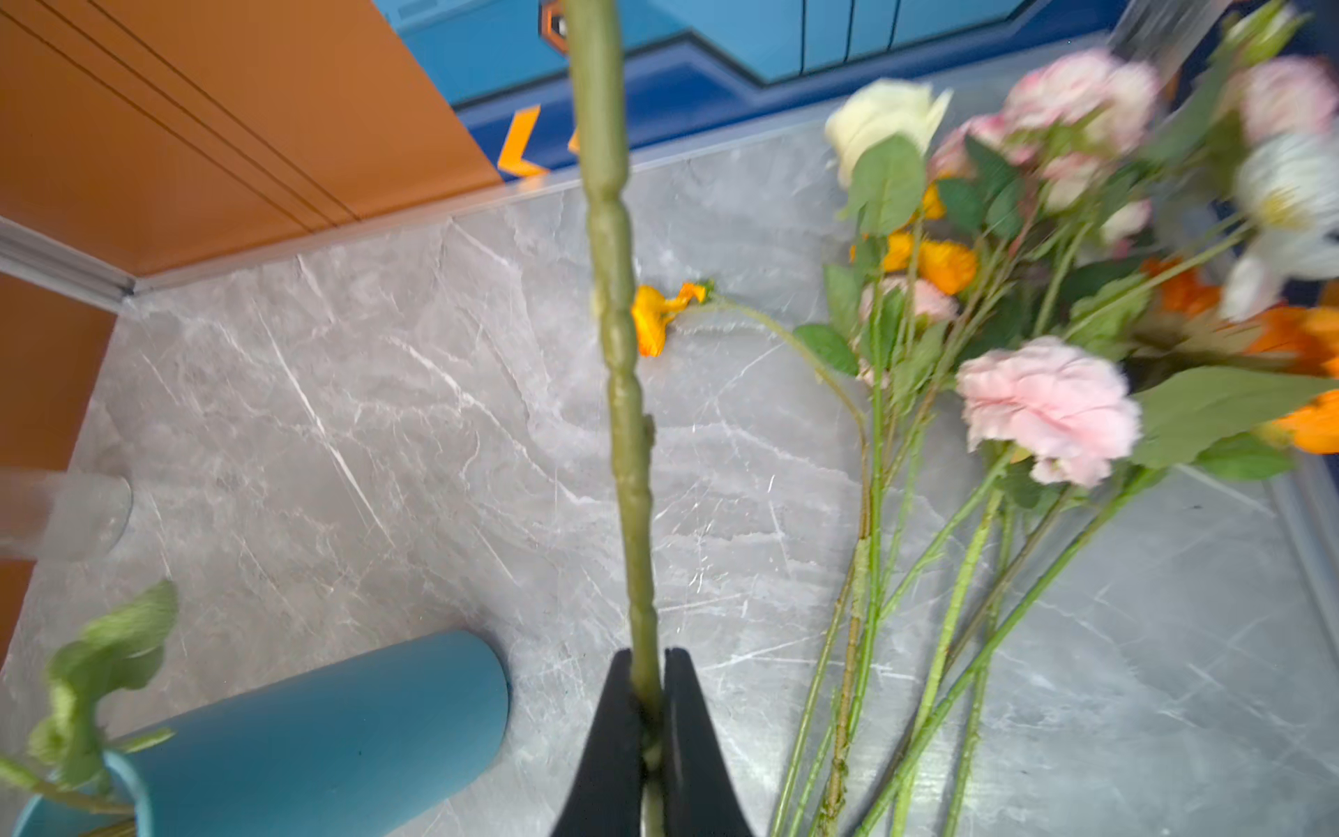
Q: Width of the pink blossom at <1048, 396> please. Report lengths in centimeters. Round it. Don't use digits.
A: Five centimetres.
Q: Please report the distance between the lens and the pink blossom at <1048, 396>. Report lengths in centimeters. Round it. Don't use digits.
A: Twenty-three centimetres.
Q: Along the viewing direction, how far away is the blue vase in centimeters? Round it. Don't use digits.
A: Twenty-two centimetres.
